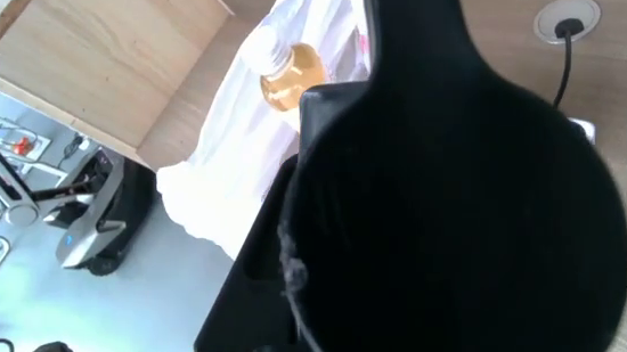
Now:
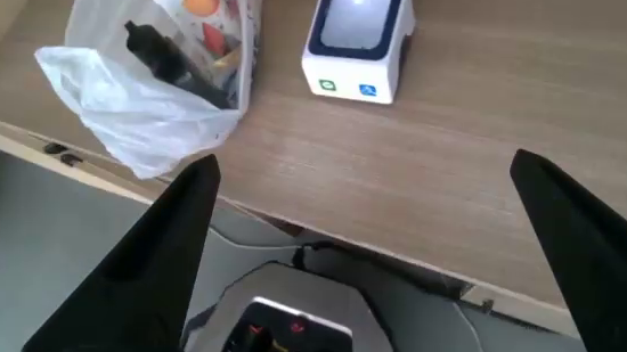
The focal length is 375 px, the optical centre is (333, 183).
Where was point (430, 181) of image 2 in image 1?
out of view
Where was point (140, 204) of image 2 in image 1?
hidden
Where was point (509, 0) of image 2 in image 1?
out of view
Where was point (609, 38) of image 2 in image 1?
out of view
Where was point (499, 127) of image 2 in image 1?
out of view
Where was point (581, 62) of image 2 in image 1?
out of view
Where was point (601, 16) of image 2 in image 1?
out of view
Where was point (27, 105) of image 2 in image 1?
hidden
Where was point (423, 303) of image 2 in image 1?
out of view
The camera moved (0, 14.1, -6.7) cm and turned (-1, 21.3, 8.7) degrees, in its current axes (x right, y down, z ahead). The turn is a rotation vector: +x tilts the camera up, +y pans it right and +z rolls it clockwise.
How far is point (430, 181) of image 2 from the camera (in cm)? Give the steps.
In image 1: out of view, so can't triangulate
Depth by eye ≈ 35.7 cm
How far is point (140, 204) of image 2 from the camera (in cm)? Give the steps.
In image 1: hidden, so can't triangulate
Depth by eye ≈ 126.8 cm
